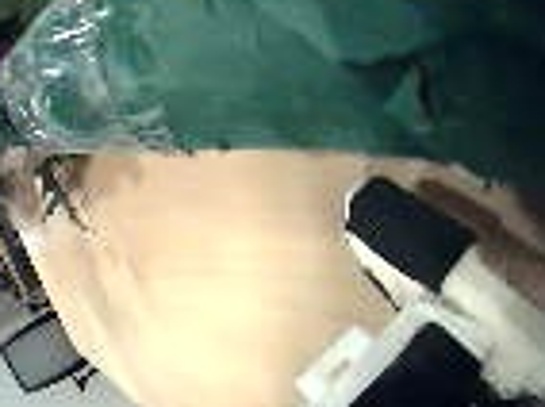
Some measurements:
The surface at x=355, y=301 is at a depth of 10.7 centimetres.
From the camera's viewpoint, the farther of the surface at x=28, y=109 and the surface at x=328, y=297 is the surface at x=328, y=297.
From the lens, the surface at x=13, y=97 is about 6.0 centimetres away.
